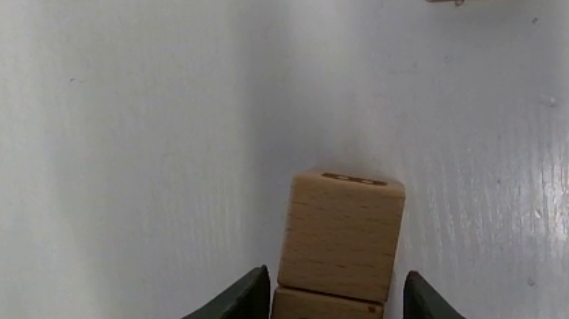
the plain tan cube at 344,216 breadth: 29 millimetres
